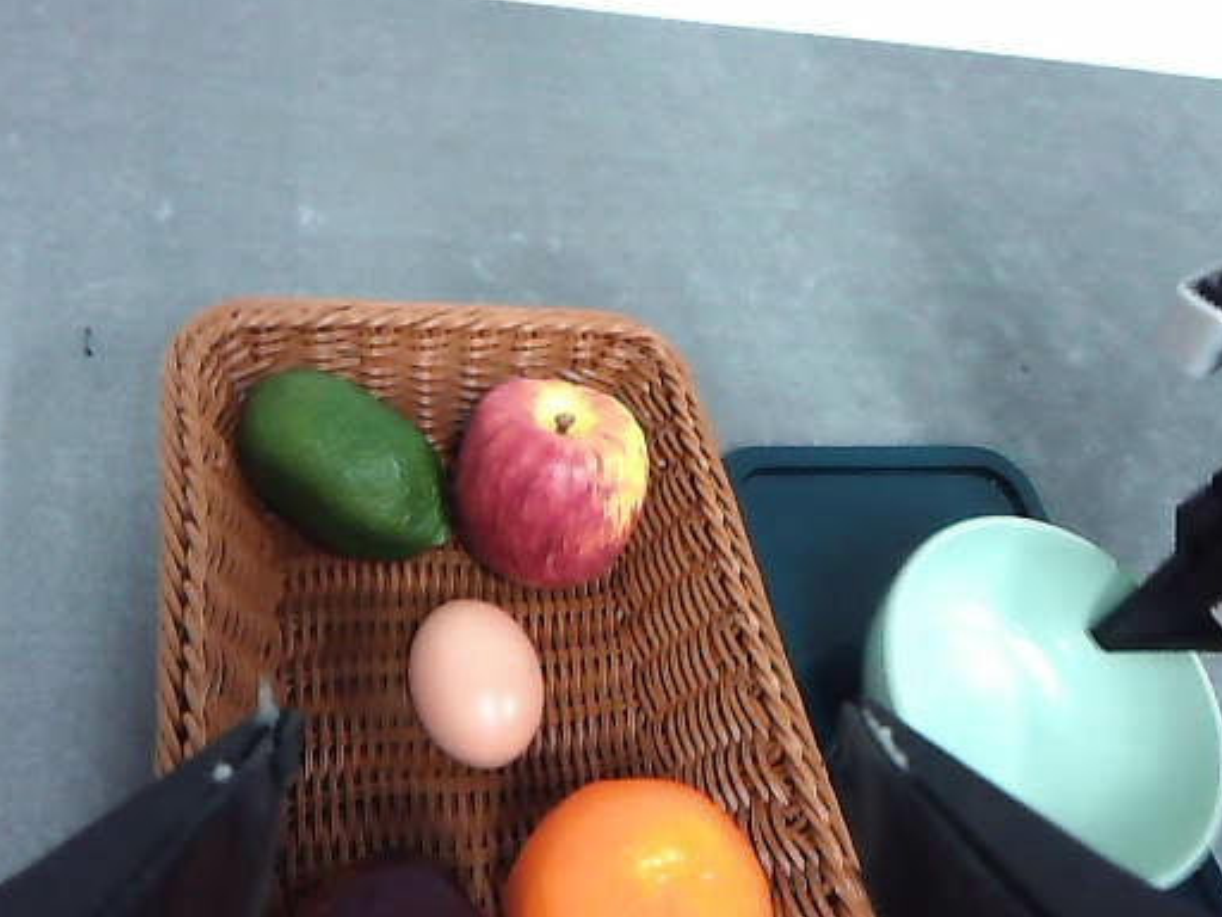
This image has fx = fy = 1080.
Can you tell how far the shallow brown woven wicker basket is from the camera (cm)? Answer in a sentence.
In this image, the depth of the shallow brown woven wicker basket is roughly 39.4cm.
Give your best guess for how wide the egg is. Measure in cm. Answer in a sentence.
The width of the egg is 4.4cm.
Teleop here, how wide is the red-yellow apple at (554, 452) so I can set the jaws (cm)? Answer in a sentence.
The estimated width of the red-yellow apple at (554, 452) is 6.6cm.
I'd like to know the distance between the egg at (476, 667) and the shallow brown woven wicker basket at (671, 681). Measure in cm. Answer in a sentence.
From the egg at (476, 667) to the shallow brown woven wicker basket at (671, 681) it is 8.0cm.
